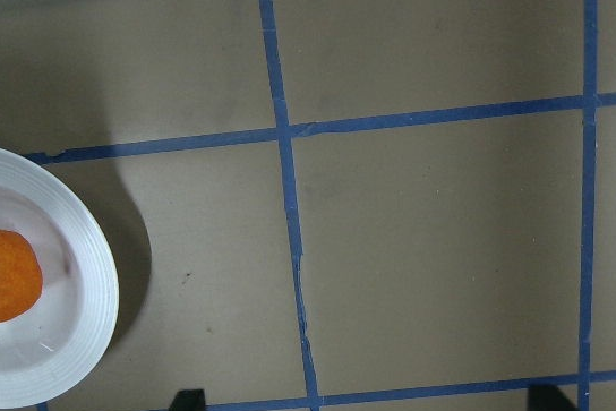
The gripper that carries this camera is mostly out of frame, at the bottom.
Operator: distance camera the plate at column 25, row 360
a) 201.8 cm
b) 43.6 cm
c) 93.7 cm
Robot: b
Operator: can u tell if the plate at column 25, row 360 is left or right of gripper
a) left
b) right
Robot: a
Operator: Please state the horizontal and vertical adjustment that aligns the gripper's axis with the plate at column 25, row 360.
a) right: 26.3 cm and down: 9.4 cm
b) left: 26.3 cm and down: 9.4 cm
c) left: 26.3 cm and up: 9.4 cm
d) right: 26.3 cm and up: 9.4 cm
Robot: b
